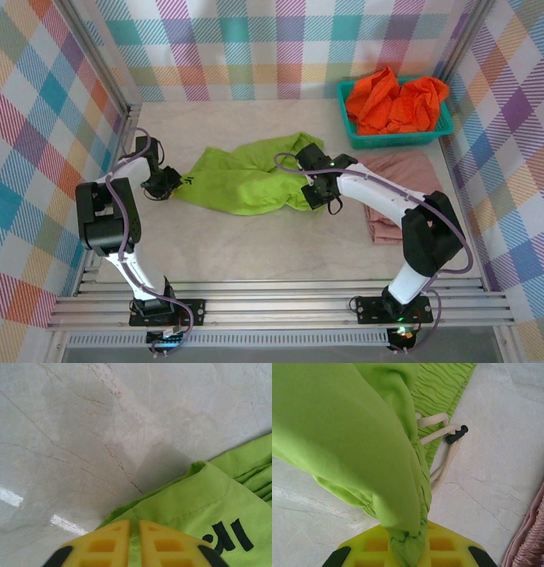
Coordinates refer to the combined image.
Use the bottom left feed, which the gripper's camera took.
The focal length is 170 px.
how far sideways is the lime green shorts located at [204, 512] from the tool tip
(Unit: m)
0.038 m right
